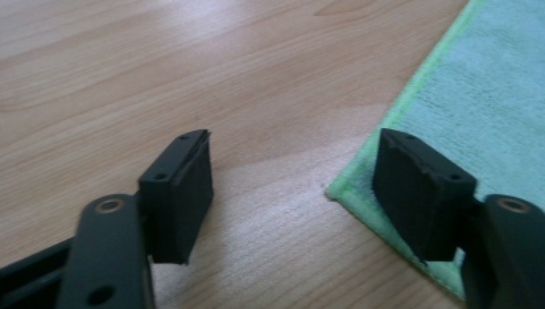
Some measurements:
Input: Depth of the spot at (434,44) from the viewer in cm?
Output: 14.2
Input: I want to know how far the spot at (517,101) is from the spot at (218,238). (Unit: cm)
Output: 13.0
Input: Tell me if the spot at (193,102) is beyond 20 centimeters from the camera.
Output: No
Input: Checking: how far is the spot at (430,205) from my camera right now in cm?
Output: 6.8
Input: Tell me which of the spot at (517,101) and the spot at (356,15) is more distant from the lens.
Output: spot at (356,15)
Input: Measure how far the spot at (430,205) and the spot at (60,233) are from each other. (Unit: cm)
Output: 11.7
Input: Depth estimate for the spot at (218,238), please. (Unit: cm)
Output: 9.9
